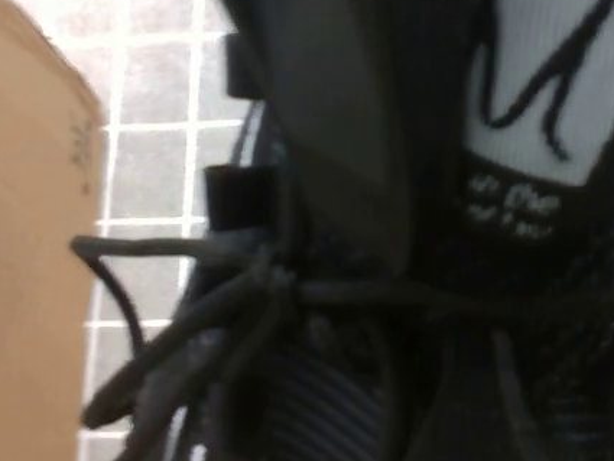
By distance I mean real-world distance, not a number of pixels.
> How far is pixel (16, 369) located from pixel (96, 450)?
distance from pixel (16, 369) to pixel (96, 450) is roughly 6.9 cm
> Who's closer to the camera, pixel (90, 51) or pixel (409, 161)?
Measured from the camera, the closer of pixel (90, 51) and pixel (409, 161) is pixel (409, 161).
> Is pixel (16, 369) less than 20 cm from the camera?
no
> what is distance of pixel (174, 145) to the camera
Seen from the camera, pixel (174, 145) lies at a depth of 42.8 cm.
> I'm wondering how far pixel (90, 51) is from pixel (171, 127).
The segment joining pixel (171, 127) and pixel (90, 51) has a length of 6.3 cm.
